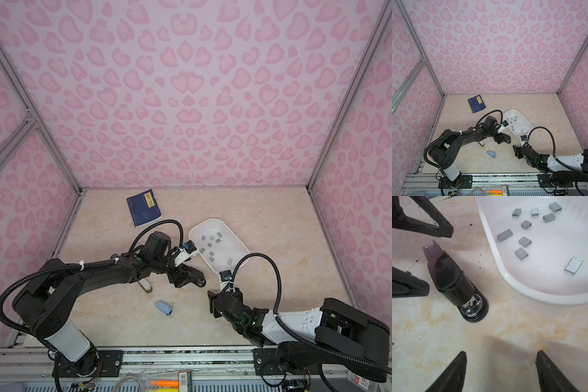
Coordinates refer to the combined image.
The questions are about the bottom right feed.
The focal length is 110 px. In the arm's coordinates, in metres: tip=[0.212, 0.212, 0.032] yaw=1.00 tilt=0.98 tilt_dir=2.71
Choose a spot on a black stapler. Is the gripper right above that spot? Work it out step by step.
Black stapler: pixel (451, 280)
Where the gripper would land: (504, 357)
Gap right in the picture: about -0.035 m
Gap up in the picture: about 0.054 m
Picture right, in the arm's axes = (cos(yaw), sin(yaw)) = (cos(1.00), sin(1.00)) = (0.540, 0.841)
Picture up, in the arm's axes = (-sin(yaw), cos(yaw)) = (-0.841, 0.540)
Move = gap right * picture right + gap up * picture up = -0.035 * (0.540, 0.841) + 0.054 * (-0.841, 0.540) = (-0.064, 0.000) m
Goal = tip + move = (0.212, 0.212) + (-0.064, 0.000) = (0.148, 0.212) m
Length of the move = sqrt((-0.064)^2 + 0.000^2) = 0.064 m
Lined up (within 0.02 m)? 0.064 >= 0.02, so no
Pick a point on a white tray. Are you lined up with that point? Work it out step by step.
White tray: pixel (565, 302)
Where the gripper would land: (504, 357)
Gap right in the picture: about 0.049 m
Gap up in the picture: about 0.027 m
Picture right, in the arm's axes = (cos(yaw), sin(yaw)) = (cos(1.00), sin(1.00)) = (0.540, 0.841)
Picture up, in the arm's axes = (-sin(yaw), cos(yaw)) = (-0.841, 0.540)
Move = gap right * picture right + gap up * picture up = 0.049 * (0.540, 0.841) + 0.027 * (-0.841, 0.540) = (0.004, 0.056) m
Goal = tip + move = (0.212, 0.212) + (0.004, 0.056) = (0.216, 0.268) m
Length of the move = sqrt(0.004^2 + 0.056^2) = 0.056 m
Lined up (within 0.02 m)? 0.056 >= 0.02, so no
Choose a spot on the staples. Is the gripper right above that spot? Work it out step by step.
Staples: pixel (522, 253)
Where the gripper would land: (504, 357)
Gap right in the picture: about 0.032 m
Gap up in the picture: about 0.131 m
Picture right, in the arm's axes = (cos(yaw), sin(yaw)) = (cos(1.00), sin(1.00)) = (0.540, 0.841)
Picture up, in the arm's axes = (-sin(yaw), cos(yaw)) = (-0.841, 0.540)
Move = gap right * picture right + gap up * picture up = 0.032 * (0.540, 0.841) + 0.131 * (-0.841, 0.540) = (-0.093, 0.098) m
Goal = tip + move = (0.212, 0.212) + (-0.093, 0.098) = (0.119, 0.310) m
Length of the move = sqrt((-0.093)^2 + 0.098^2) = 0.135 m
Lined up (within 0.02 m)? 0.135 >= 0.02, so no
